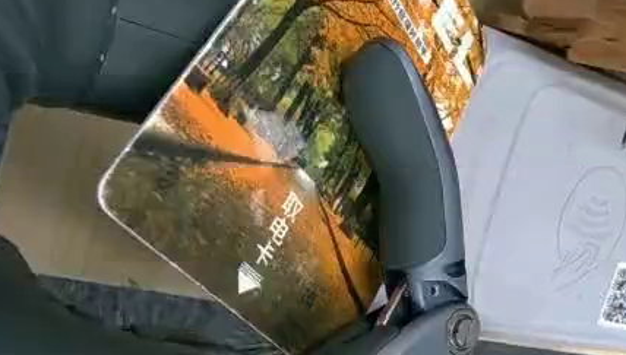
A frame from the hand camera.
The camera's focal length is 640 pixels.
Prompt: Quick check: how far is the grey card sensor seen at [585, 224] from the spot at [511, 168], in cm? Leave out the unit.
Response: 3.4

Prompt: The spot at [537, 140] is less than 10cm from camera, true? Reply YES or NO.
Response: NO

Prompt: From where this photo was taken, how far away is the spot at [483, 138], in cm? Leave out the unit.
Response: 16.9

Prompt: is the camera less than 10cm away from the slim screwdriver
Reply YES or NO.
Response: not visible

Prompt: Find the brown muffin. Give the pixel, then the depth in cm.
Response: not in the image

